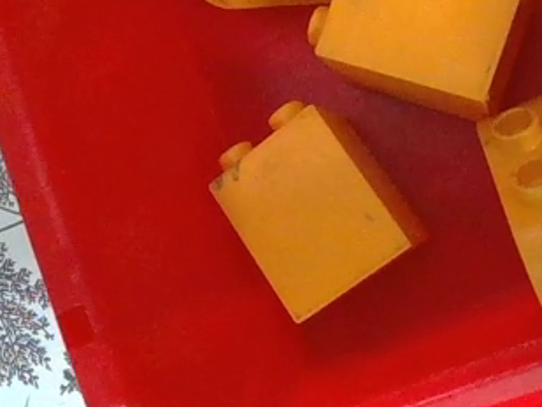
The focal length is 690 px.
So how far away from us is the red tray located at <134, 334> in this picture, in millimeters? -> 126 millimeters
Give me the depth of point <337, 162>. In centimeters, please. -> 14.9 centimeters
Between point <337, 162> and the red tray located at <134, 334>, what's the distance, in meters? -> 0.056 meters
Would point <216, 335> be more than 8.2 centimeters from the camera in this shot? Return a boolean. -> True
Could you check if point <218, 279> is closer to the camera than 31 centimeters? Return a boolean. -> True
